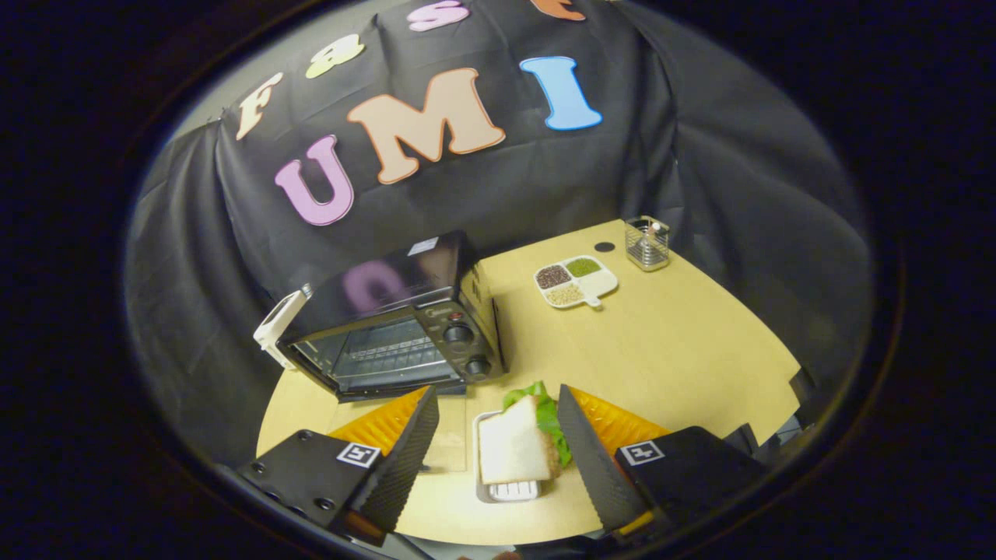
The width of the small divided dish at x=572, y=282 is 0.17m.
